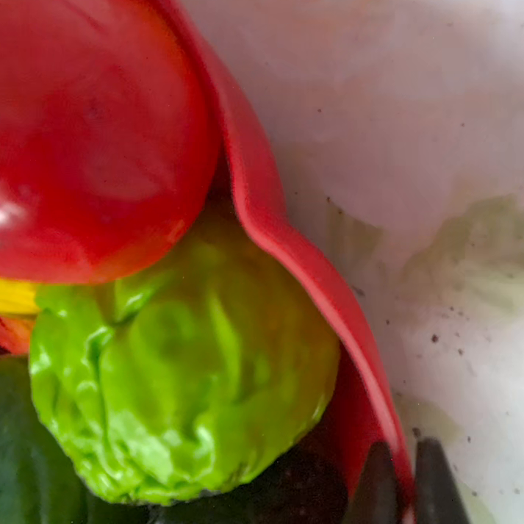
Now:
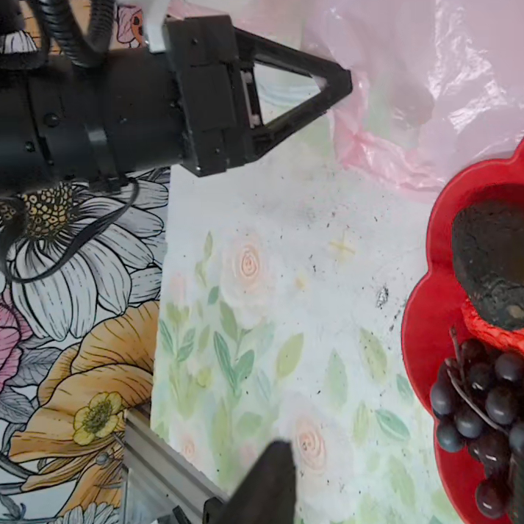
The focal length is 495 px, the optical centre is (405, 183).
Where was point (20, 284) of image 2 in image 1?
out of view
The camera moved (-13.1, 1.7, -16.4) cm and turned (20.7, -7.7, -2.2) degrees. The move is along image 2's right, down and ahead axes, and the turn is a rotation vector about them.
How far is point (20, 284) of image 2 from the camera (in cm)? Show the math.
In image 1: out of view, so can't triangulate
Estimated depth ~ 56.9 cm
